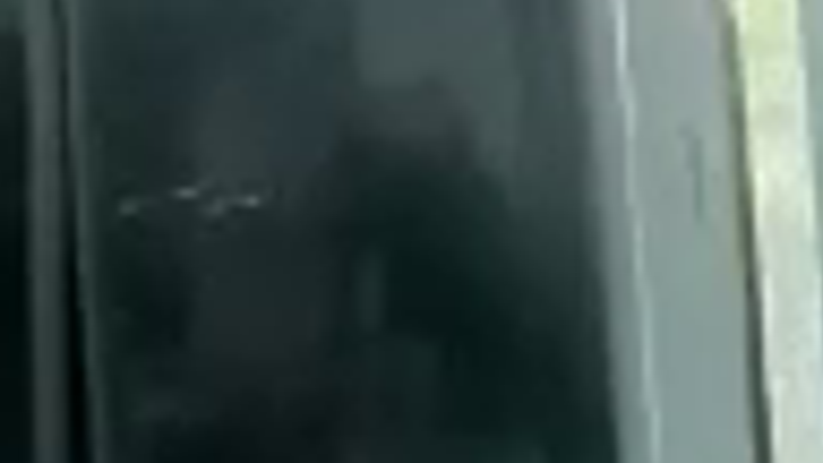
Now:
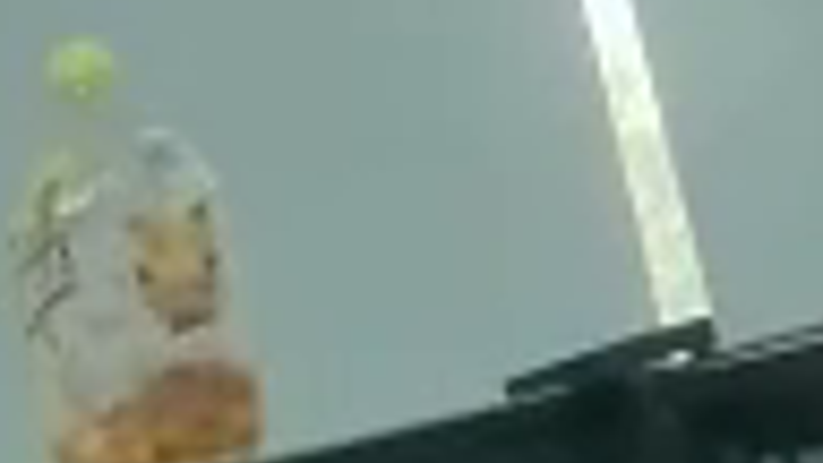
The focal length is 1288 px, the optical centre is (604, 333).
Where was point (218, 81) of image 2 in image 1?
out of view
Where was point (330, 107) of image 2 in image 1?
out of view
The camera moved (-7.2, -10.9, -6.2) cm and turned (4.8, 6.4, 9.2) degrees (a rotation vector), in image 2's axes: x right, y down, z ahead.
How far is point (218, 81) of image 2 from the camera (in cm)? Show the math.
Same point in image 1: out of view, so can't triangulate
Depth by eye ≈ 115.5 cm
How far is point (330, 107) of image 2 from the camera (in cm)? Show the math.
Same point in image 1: out of view, so can't triangulate
Depth by eye ≈ 118.8 cm
